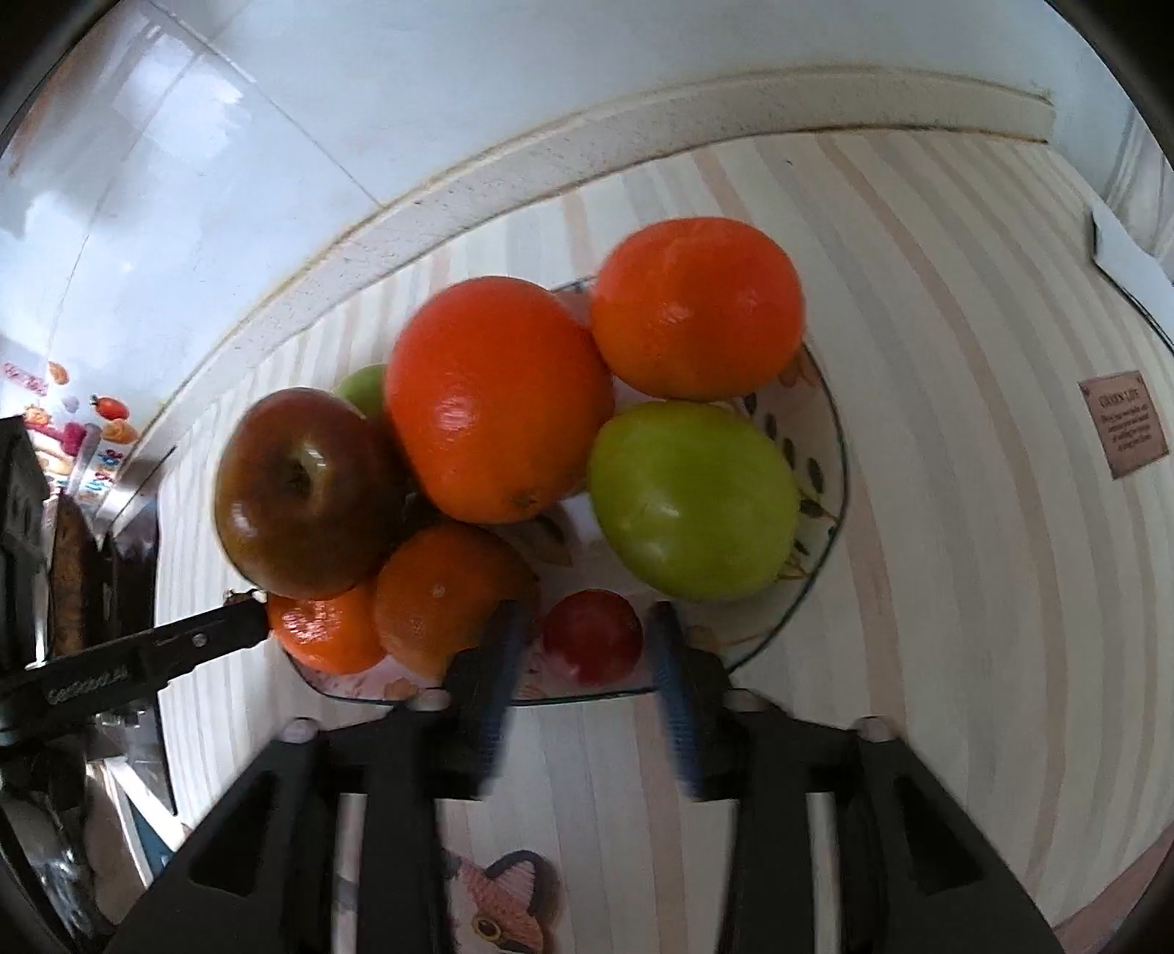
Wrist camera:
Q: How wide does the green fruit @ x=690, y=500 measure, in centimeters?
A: roughly 5.5 cm
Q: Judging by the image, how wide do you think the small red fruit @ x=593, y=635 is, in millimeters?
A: roughly 26 mm
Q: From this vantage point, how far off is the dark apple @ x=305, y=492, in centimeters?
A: roughly 10.3 cm
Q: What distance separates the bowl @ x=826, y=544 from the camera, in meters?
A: roughly 0.117 m
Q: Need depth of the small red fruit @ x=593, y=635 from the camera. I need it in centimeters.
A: roughly 10.8 cm
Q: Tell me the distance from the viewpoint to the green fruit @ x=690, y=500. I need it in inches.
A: roughly 4.1 in
